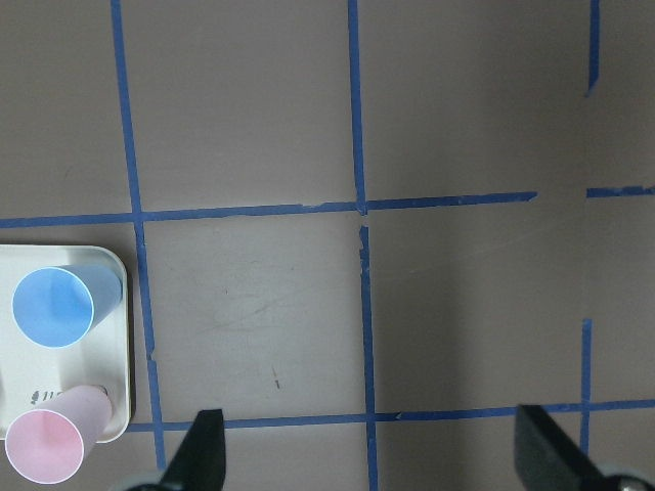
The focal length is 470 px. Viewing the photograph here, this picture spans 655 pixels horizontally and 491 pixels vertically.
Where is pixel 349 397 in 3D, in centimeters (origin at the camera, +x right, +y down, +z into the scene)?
(2.1, 16.9, 53.4)

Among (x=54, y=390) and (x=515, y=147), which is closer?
(x=515, y=147)

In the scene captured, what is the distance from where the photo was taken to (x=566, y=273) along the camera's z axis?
0.514m

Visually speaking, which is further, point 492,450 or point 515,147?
point 492,450

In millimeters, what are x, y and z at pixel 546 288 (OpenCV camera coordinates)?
(235, 45, 517)

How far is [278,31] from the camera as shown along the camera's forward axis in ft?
1.582

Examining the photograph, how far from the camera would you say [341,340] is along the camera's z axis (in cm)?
52.5

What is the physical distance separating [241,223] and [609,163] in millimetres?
395

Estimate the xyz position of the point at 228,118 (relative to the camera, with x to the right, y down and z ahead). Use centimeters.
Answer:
(-10.6, -13.5, 49.4)

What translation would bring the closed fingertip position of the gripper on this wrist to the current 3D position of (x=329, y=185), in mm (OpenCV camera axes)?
(-14, -123, 343)

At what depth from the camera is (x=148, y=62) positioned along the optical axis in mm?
487

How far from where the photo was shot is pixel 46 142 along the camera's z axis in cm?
49.8

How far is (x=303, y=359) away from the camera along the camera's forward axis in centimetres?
52.9

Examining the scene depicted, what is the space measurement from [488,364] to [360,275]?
175 millimetres

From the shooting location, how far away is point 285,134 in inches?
19.52

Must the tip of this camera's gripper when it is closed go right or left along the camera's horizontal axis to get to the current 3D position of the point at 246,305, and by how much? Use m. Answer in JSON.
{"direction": "left", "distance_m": 0.105}

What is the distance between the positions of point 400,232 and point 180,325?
262 mm

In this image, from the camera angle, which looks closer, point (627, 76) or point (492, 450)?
point (627, 76)

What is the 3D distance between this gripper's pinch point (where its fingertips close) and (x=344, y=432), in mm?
409

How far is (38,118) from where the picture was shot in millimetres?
495

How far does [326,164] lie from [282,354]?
0.704ft

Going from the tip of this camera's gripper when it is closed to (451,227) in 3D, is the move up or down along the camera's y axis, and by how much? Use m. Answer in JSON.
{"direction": "up", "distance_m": 0.079}

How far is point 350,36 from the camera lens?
19.01 inches

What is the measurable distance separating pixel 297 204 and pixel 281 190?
21 millimetres

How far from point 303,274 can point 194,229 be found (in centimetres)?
12.6
